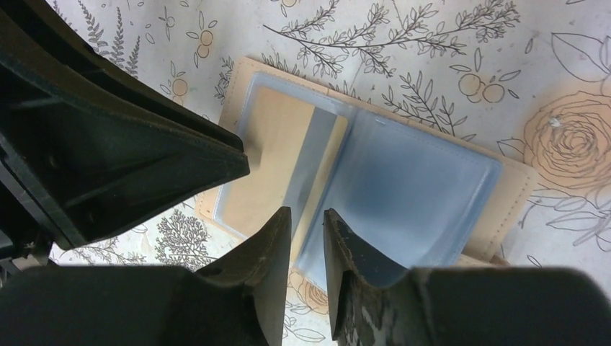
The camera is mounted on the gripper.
What depth does the camera see the surface at (445, 217) at in millimeters? Roughly is fine. Reply in plain English.

141 mm from the camera.

What depth would a depth sensor at the camera report for the surface at (563, 185) in millimeters? Roughly is fine. Reply in plain English.

Approximately 129 mm.

From the camera, how far is the surface at (568, 239) in millimeters? Roughly is fine. Reply in plain English.

That's 130 mm.

Check: the surface at (75, 129) nearer than 50 mm to camera? Write 1 for yes and 0 for no.

0

Has the surface at (210, 32) got more than 300 mm of space between it and the camera? Write 1 for yes and 0 for no.

0

